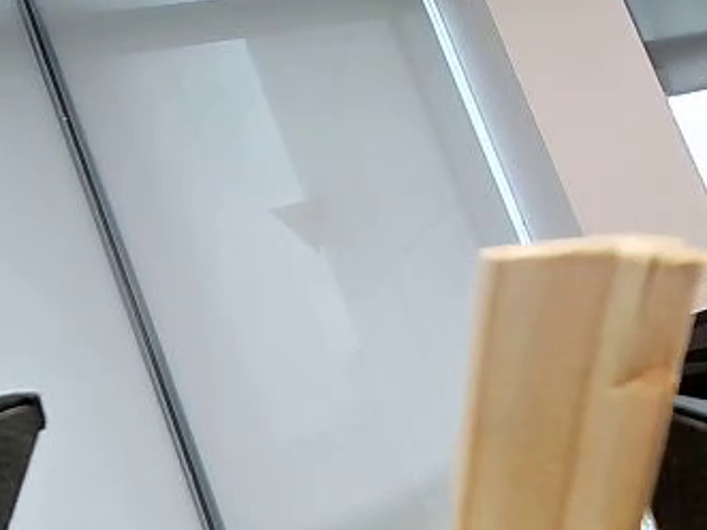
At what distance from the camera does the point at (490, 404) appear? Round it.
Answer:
Roughly 0.08 metres.
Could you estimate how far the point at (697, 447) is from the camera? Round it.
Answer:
Roughly 0.07 metres.
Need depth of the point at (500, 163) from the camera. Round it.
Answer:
Roughly 1.90 metres.
